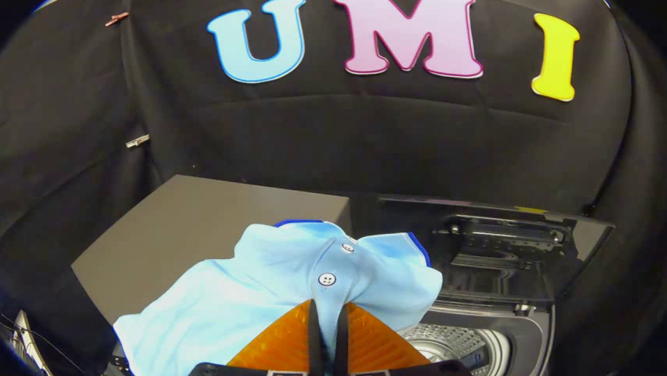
Find the distance between point [243, 126] and the camera.
a: 84.1 cm
b: 230.9 cm
c: 139.4 cm
-> a
Find the distance between point [320, 53] and the camera.
a: 121.9 cm
b: 61.8 cm
-> b
Find the distance between point [244, 189] and the camera.
a: 40.7 cm
b: 25.2 cm
c: 15.6 cm
-> a
Find the distance between point [357, 31] and the camera.
a: 112.5 cm
b: 230.7 cm
c: 54.8 cm
-> c
Find the distance between point [302, 196] and the camera.
a: 174.9 cm
b: 80.3 cm
c: 381.3 cm
d: 36.8 cm
-> d
Find the distance between point [537, 227] and the camera.
a: 49.6 cm
b: 28.7 cm
-> b
Please estimate how far point [145, 60] lies from point [243, 126].
a: 105.1 cm
b: 63.3 cm
-> b
